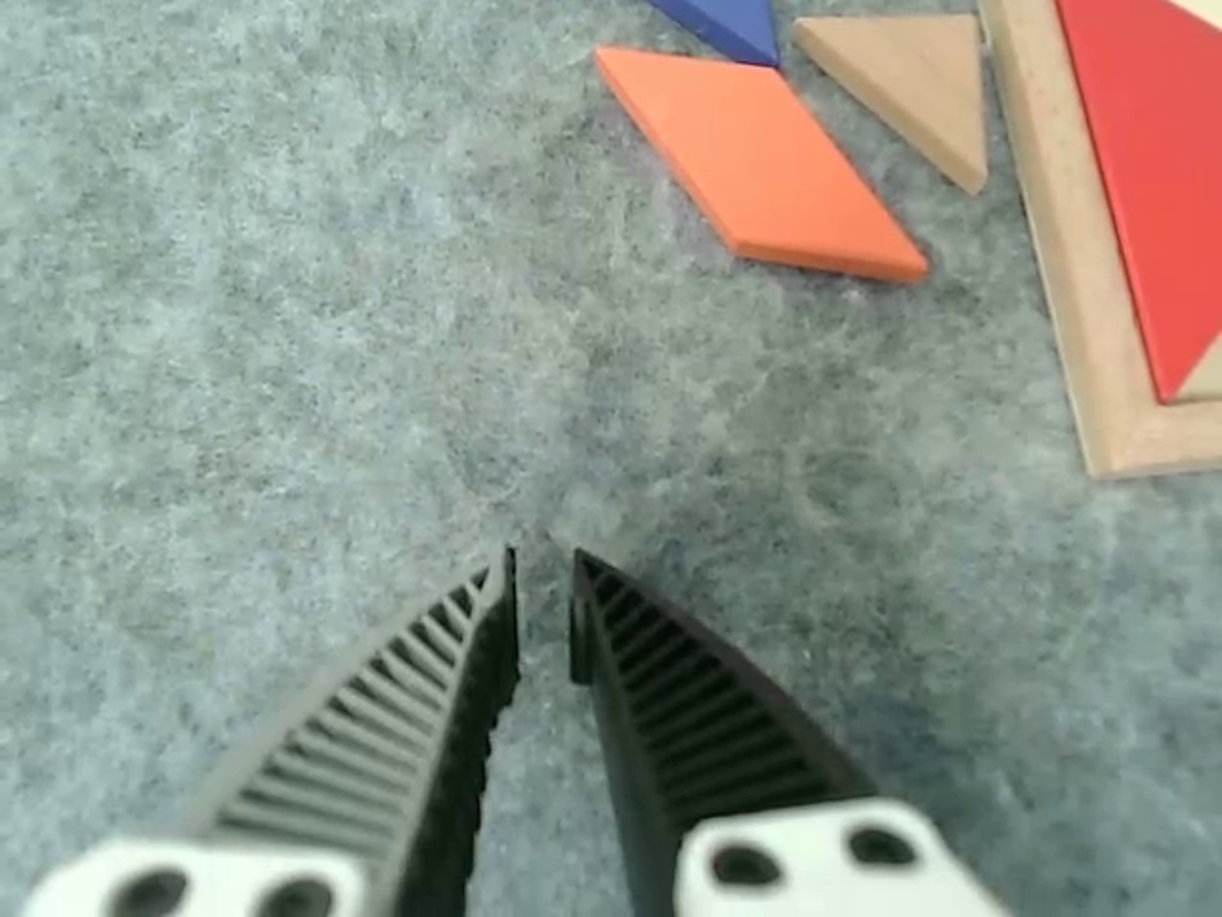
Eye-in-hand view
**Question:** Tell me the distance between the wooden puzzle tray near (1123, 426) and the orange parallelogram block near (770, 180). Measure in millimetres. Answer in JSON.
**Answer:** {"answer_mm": 72}

